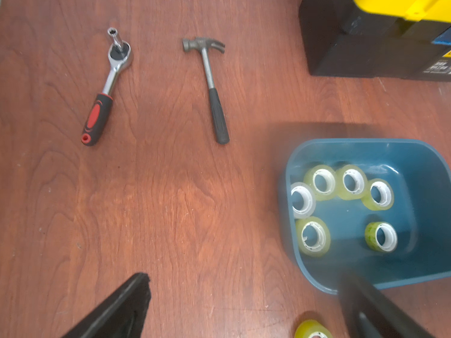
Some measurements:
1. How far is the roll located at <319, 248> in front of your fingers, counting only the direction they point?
About 13.4 cm.
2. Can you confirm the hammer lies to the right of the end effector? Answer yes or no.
No.
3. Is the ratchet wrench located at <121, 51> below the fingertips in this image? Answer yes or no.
No.
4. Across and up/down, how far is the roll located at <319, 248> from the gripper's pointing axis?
Right by 10.0 cm, down by 13.4 cm.
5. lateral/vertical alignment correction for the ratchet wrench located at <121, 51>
Left by 18.0 cm, up by 9.0 cm.
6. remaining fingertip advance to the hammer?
About 30.4 cm.
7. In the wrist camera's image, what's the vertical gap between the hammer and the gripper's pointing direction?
Up by 10.0 cm.
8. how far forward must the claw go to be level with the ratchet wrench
About 26.6 cm.
